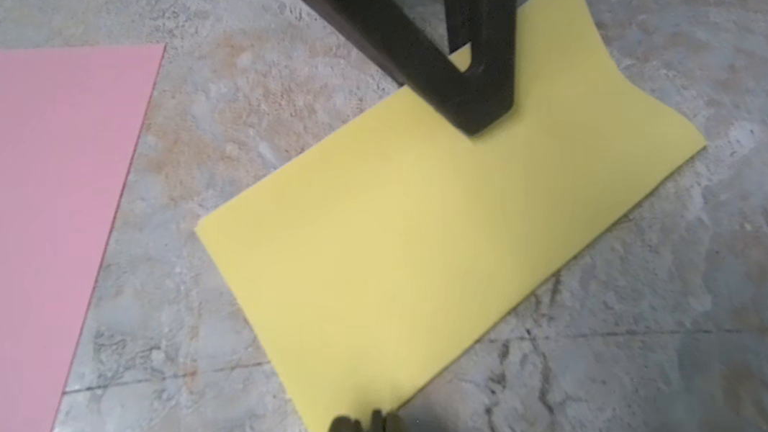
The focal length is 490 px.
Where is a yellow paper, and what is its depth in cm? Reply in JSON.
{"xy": [391, 243], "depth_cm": 11.4}
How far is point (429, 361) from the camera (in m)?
0.10
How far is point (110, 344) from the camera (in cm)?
11.2
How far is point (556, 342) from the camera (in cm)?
10.3
